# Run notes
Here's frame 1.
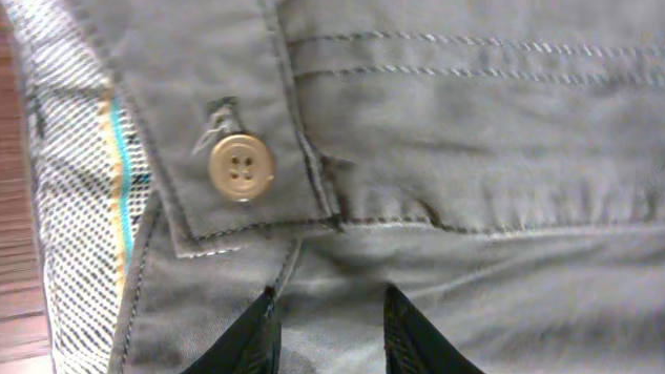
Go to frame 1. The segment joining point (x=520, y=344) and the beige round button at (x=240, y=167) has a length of 11.1 cm.
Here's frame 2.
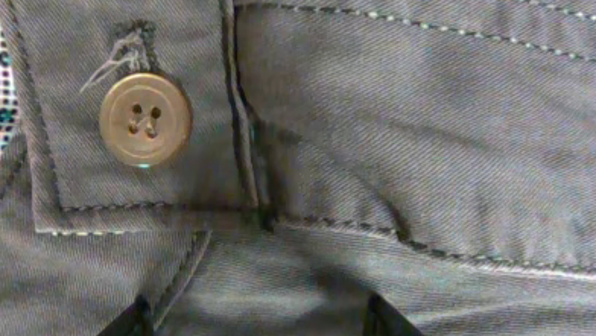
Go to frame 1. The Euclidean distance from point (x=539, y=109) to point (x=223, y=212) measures 10.1 cm.
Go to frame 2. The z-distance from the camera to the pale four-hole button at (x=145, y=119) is 8.9 cm.
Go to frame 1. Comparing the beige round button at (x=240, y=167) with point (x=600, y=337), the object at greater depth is point (x=600, y=337).
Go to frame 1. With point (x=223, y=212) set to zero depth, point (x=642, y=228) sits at 2.1 cm.
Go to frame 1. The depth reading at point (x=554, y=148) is 10.8 cm.
